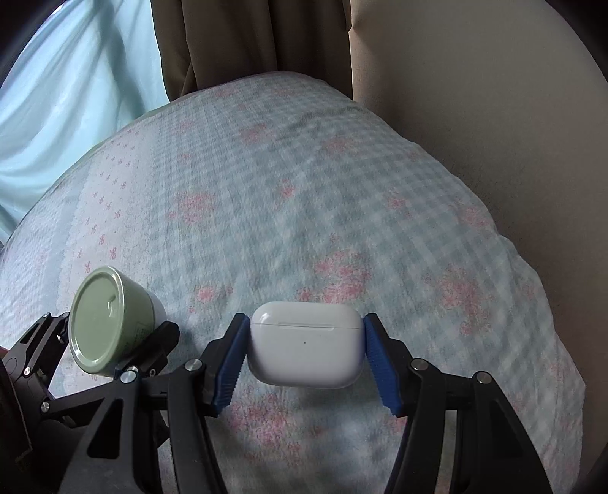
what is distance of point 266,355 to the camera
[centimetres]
Roughly 10.2 cm.

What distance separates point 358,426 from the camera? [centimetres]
Roughly 11.3 cm.

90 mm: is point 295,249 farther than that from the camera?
Yes.

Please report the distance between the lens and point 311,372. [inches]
Roughly 3.9 in.

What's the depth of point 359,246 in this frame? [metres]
Roughly 0.171 m.

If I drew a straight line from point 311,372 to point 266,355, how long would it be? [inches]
Roughly 0.9 in.

